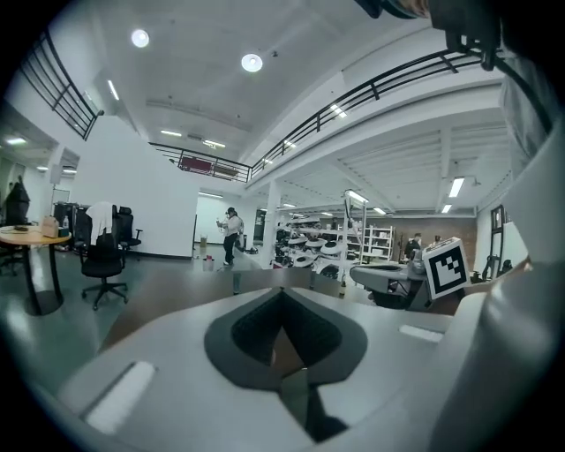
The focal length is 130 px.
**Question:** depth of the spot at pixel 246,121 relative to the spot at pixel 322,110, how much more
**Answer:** 2.91 m

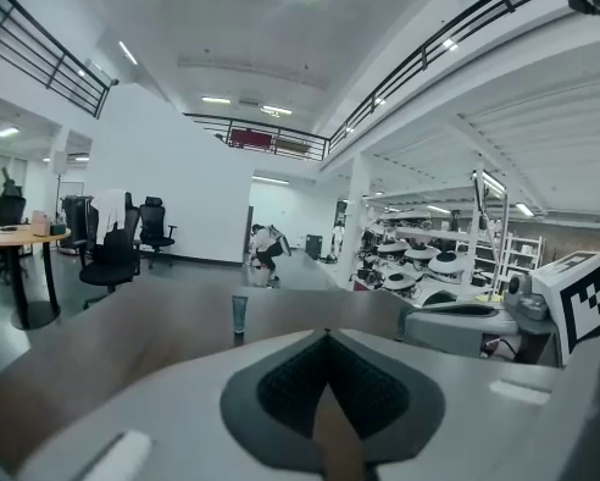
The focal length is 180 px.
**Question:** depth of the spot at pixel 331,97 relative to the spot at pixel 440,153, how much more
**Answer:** 2.77 m

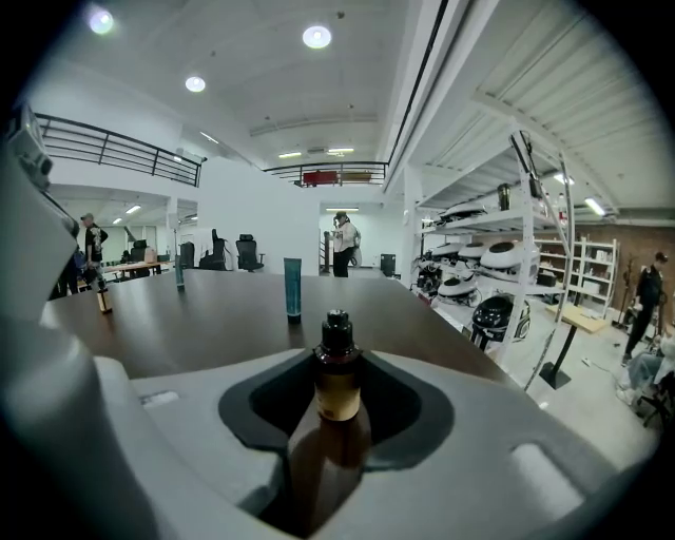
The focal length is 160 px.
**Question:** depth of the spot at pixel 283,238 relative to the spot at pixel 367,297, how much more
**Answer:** 3.25 m

